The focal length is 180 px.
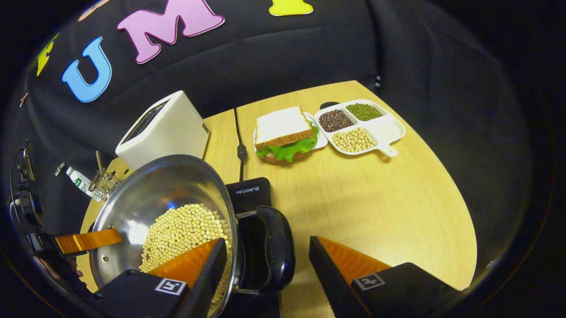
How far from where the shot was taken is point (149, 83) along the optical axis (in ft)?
1.623

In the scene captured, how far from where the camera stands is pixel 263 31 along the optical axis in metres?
0.475

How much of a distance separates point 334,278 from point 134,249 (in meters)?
0.296

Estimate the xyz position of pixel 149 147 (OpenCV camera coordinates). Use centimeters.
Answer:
(-23.3, -2.5, 25.1)

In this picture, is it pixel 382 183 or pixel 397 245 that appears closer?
pixel 397 245

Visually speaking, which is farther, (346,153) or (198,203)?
(346,153)

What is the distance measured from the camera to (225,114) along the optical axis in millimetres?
539

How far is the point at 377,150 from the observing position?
27.8 cm

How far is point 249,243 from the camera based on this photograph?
0.176m

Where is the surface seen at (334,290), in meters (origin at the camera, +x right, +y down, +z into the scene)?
(0.034, 0.086, 0.074)

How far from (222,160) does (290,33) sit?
0.565 m

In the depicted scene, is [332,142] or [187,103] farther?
[187,103]

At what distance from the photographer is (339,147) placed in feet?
0.961

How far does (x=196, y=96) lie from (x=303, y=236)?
667 mm

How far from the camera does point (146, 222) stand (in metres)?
0.212

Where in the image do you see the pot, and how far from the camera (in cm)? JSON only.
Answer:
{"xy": [152, 204], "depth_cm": 22.3}

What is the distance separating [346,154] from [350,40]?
61.8cm

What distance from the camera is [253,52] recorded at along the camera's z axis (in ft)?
1.755
